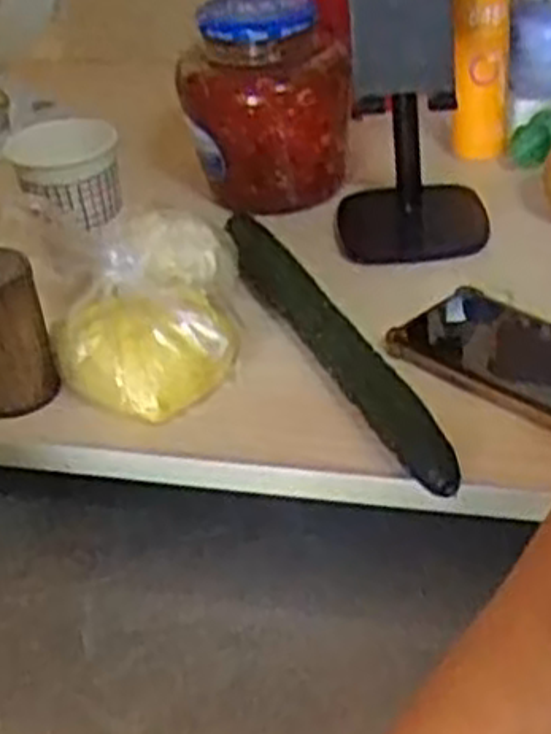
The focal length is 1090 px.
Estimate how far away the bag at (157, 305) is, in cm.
62.3
